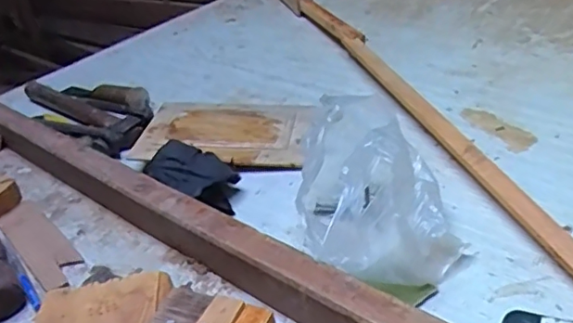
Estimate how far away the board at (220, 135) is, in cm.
73.0
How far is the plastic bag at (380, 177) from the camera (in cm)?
50.1
